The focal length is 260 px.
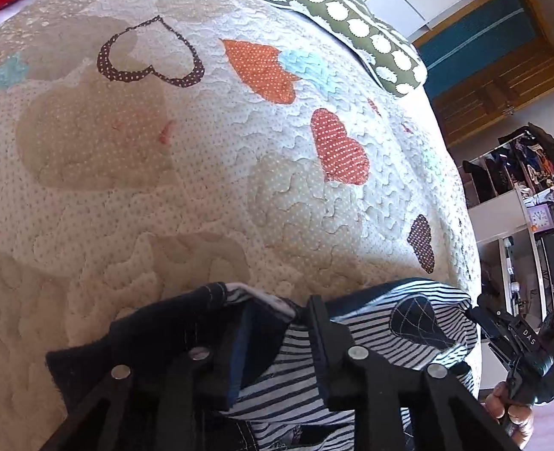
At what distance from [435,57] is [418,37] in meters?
0.498

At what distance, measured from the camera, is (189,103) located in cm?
18.3

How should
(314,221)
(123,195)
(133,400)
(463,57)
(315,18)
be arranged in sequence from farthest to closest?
(463,57), (315,18), (314,221), (123,195), (133,400)

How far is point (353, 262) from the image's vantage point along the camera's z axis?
0.222 m

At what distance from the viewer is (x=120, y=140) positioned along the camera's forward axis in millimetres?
143

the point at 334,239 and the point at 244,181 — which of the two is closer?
the point at 244,181

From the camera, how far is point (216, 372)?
0.224 feet

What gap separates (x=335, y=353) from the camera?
0.077 meters

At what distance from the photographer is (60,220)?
108 millimetres

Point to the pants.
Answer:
(277, 357)

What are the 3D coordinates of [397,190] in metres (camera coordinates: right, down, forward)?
(0.155, -0.046, 0.312)

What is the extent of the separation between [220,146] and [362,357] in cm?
16.7

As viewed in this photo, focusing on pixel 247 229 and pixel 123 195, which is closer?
pixel 123 195

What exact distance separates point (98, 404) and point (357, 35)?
0.549 m

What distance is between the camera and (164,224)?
0.476ft

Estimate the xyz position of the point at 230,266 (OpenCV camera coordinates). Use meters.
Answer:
(-0.029, 0.025, 0.160)

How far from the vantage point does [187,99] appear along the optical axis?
7.21 inches

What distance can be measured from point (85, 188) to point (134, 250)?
49 mm
